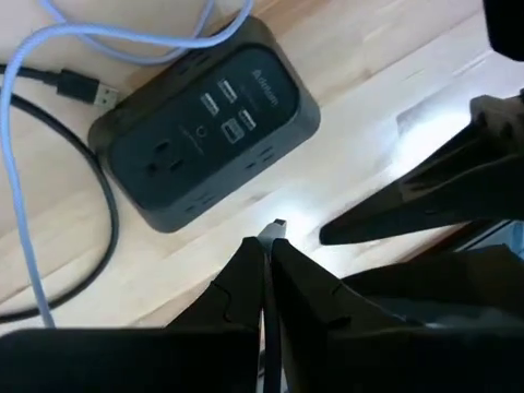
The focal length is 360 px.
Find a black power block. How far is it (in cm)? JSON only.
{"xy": [224, 112], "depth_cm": 18.9}
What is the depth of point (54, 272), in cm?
27.3
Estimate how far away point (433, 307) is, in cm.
12.8
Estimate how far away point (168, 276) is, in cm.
31.2
